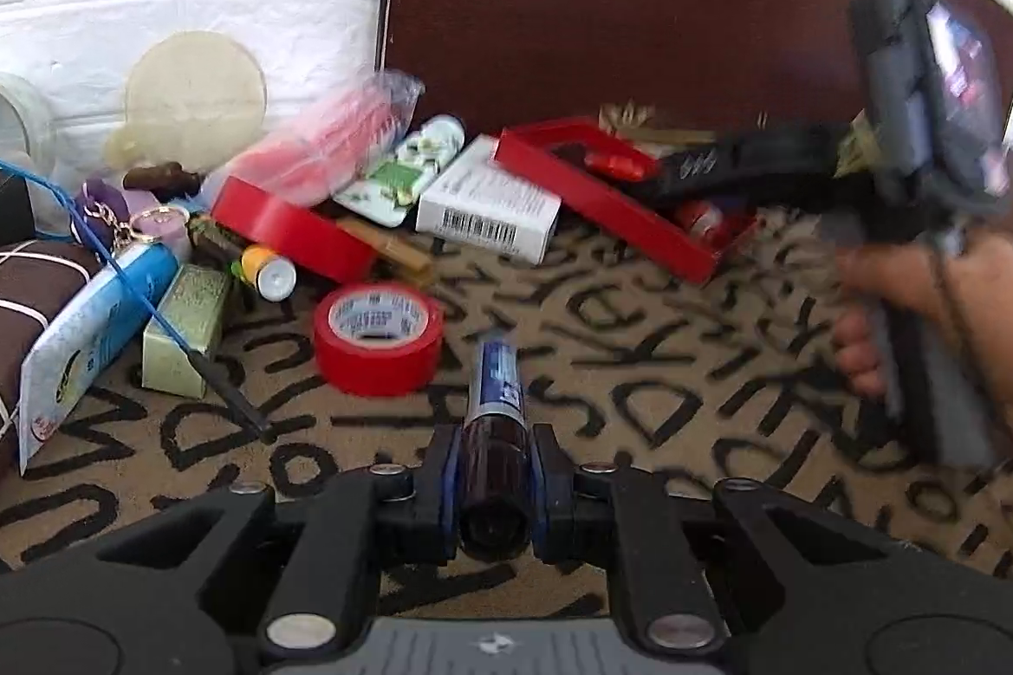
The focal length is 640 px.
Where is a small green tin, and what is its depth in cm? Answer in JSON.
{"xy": [188, 326], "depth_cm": 19.4}
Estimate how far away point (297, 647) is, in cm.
5.4
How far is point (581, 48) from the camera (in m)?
0.419
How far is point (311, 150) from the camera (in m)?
0.294
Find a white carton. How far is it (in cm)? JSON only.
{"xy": [489, 210], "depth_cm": 32.2}
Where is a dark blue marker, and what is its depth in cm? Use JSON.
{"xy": [493, 413], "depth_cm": 13.1}
